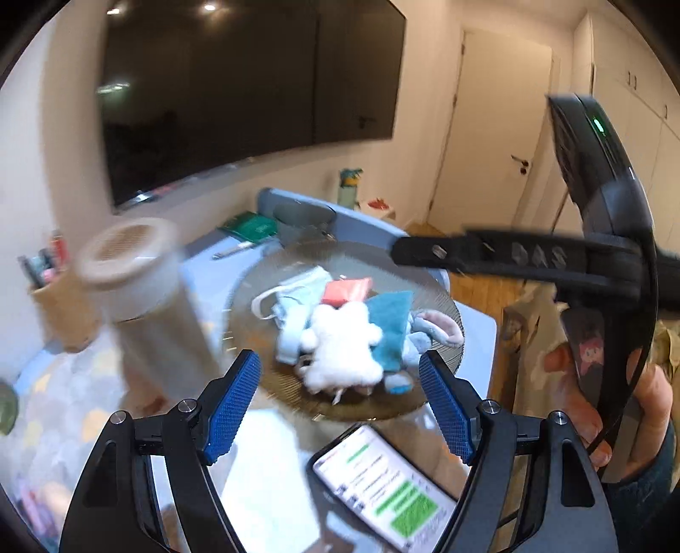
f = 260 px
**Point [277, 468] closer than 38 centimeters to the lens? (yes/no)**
Yes

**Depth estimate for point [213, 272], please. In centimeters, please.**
Roughly 41.8 centimeters from the viewpoint.

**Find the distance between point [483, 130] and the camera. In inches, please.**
Depth: 65.0 inches.

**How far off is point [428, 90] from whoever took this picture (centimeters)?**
Roughly 119.9 centimeters from the viewpoint.

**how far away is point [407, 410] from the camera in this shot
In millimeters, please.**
The depth is 204 millimeters.

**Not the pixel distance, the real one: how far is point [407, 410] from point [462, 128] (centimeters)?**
Around 237.7 centimeters, point to point.

